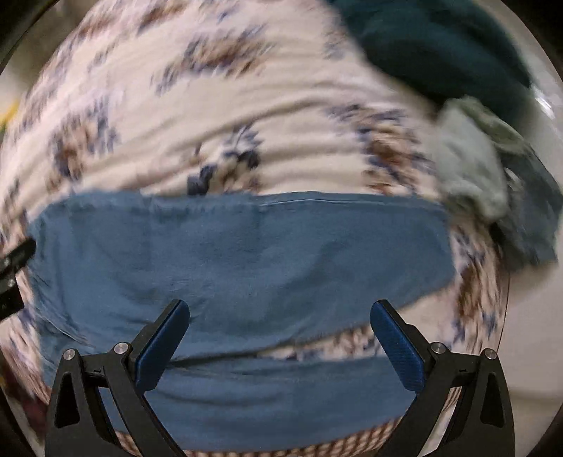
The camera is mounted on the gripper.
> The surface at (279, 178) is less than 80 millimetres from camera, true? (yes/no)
No.
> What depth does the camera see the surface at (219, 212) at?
Roughly 154 millimetres.
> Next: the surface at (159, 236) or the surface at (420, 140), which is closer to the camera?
The surface at (159, 236).
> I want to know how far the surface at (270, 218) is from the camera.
Roughly 162 millimetres.
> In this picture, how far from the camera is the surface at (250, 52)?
Roughly 173 millimetres.
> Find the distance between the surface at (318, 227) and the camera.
Roughly 167 millimetres.
